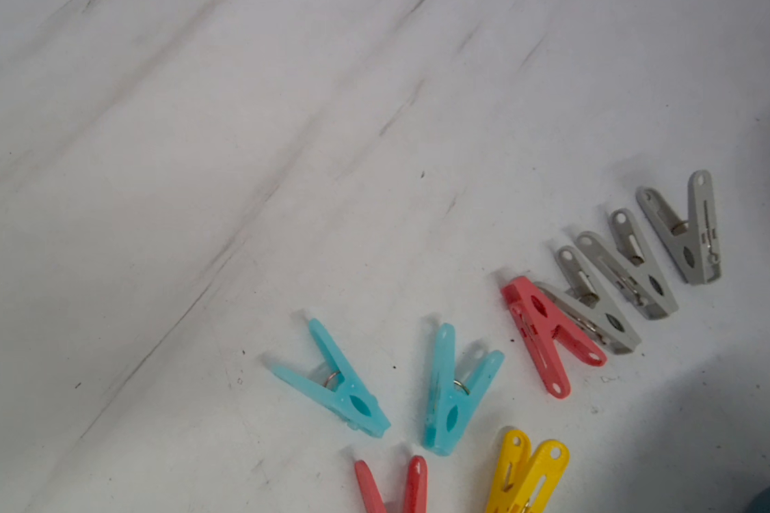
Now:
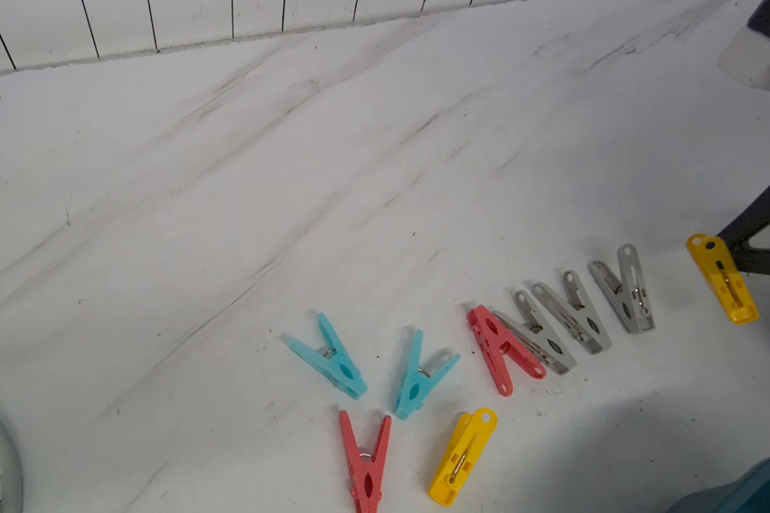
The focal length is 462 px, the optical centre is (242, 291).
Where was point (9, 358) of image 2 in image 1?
out of view
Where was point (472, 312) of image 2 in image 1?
[510, 285]
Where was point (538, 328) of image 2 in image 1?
[592, 298]
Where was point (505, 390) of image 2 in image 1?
[559, 390]
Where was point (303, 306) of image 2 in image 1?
[286, 306]
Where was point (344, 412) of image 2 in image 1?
[363, 461]
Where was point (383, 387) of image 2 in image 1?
[406, 411]
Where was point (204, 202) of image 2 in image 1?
[118, 155]
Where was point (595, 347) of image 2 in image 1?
[656, 312]
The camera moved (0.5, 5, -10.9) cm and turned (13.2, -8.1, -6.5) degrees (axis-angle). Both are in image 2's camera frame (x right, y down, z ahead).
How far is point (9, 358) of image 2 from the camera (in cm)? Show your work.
Match in image 1: out of view, so can't triangulate
Depth ~ 29.2 cm
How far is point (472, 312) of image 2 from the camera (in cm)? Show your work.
Match in image 1: (510, 285)
Lens distortion: small
Corrected for the turn = (510, 285) rotated by (-13.2, 8.1, 6.5) degrees = (610, 437)
Parallax in x = 610 - 472 = 138 px
Pixels from centre = 610 - 242 = 368 px
Depth = (focal length * move right - pixels from centre * move ahead) / parallax = (462 * 0.5 - 368 * (-10.9)) / 138 = (231 - (-4011.2)) / 138 = 4242.2 / 138 = 30.7 cm
